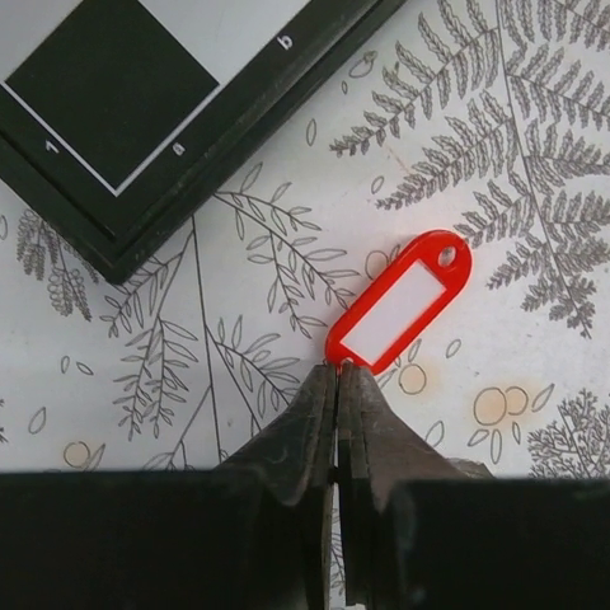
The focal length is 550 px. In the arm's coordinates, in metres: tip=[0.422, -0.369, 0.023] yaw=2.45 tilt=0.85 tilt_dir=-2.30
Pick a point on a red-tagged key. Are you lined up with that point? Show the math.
Red-tagged key: pixel (416, 286)
Going straight down, the gripper lands at: (344, 376)
Error right in the image ≈ 0.019 m
Error up in the image ≈ 0.025 m
Image right, in the arm's axes = (cos(yaw), sin(yaw)) = (cos(2.45), sin(2.45)) = (-0.770, 0.638)
Image up, in the arm's axes = (-sin(yaw), cos(yaw)) = (-0.638, -0.770)
Move = error right · image right + error up · image up = 0.019 · (-0.770, 0.638) + 0.025 · (-0.638, -0.770) = (-0.031, -0.007) m
Goal = tip + move = (0.422, -0.369) + (-0.031, -0.007) = (0.391, -0.376) m
Length of the move = √((-0.031)² + (-0.007)²) = 0.032 m
Lined up (within 0.02 m)? 0.032 ≥ 0.02, so no
